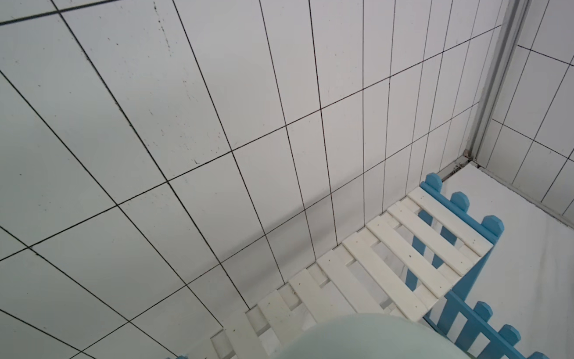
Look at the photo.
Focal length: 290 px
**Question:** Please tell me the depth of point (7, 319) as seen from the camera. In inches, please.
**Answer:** 14.2 inches

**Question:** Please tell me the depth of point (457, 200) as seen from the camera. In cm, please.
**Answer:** 27.7 centimeters

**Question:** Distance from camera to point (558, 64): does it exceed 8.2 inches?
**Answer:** yes

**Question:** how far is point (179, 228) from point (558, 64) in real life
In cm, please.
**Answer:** 68.5 centimeters

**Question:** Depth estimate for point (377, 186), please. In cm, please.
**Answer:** 58.9 centimeters

